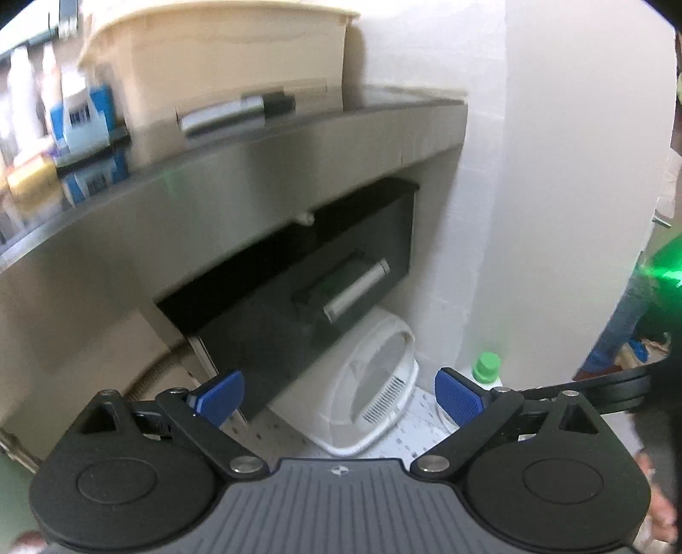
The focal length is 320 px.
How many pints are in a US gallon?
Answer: There are 8 pints in a US gallon.
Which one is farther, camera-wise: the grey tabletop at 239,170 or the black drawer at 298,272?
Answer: the black drawer
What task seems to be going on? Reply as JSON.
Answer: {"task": "opening or closing a drawer under a counter", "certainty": "low"}
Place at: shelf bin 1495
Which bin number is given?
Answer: Bin 1495
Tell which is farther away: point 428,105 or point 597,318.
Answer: point 597,318
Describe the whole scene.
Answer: A gripper with two dark jaws and blue pads faces a dark drawer under a shiny grey counter. Bottles, a marker-like item and a large beige tub sit on the counter, and a white plastic object with an oval opening is on the speckled floor below. White walls stand behind, and part of a person's hand shows at the lower right.
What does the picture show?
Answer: A two-jawed gripper is in front of a counter with a dark drawer beneath it and a white plastic object on the floor.
